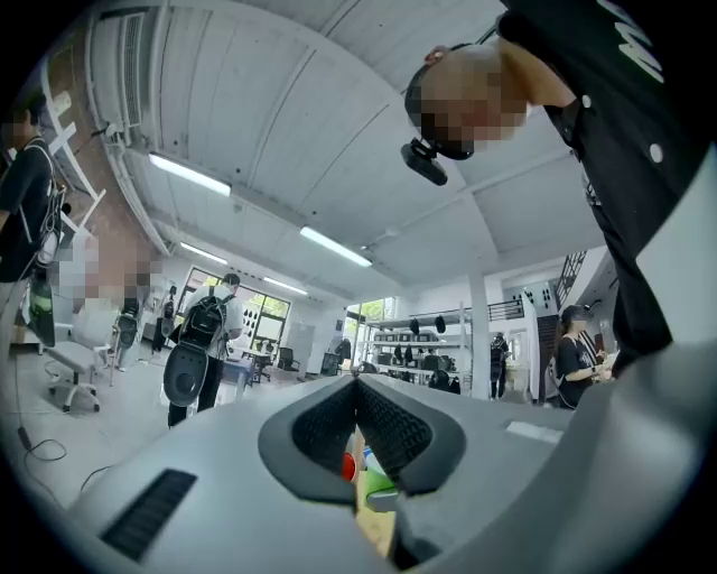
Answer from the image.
Need to know if point x=270, y=164 is further from the camera than point x=328, y=325.
[A] Yes
[B] No
[B] No
What's the z-distance of point x=404, y=278 from the camera?
[A] 3.71 metres
[B] 6.12 metres
[A] 3.71 metres
In this picture, how far from the camera is point x=404, y=244?
[A] 3.95 metres
[B] 1.82 metres
[C] 1.23 metres
[D] 2.68 metres
[D] 2.68 metres
Could you work out the distance between point x=511, y=325 and point x=404, y=278?
[A] 9.61 metres
[B] 6.11 metres
[C] 15.10 metres
[B] 6.11 metres
